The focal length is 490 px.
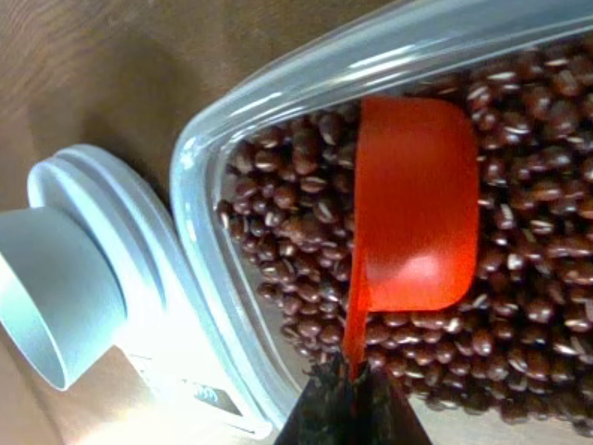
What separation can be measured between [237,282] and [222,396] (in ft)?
0.670

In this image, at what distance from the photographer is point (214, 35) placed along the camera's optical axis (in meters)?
0.221

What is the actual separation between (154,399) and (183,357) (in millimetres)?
197

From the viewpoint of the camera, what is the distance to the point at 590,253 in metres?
0.093

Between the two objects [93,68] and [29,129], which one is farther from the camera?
[29,129]

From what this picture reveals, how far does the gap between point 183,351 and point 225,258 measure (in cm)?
20.9

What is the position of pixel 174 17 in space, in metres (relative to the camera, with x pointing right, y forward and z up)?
(-0.056, 0.235, 0.097)

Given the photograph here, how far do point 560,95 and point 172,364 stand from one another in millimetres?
339

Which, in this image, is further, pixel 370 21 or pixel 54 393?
pixel 54 393

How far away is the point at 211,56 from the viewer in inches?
8.97

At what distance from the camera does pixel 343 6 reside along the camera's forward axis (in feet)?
0.546

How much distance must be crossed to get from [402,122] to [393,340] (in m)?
0.069

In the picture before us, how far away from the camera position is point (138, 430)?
0.605 metres

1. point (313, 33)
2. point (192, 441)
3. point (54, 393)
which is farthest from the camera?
point (54, 393)

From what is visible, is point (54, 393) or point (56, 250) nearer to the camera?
point (56, 250)

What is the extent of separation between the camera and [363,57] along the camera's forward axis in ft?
0.278

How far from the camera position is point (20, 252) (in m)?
0.283

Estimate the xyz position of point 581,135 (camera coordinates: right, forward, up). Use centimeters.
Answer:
(5.4, 8.5, 1.6)

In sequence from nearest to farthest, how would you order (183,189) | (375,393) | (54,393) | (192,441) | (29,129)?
(375,393) < (183,189) < (29,129) < (192,441) < (54,393)

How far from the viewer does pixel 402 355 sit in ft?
0.464

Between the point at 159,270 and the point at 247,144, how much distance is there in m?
0.195

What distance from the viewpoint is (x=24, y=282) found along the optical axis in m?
0.273

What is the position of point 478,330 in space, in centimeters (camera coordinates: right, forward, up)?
(4.6, 11.9, -2.8)
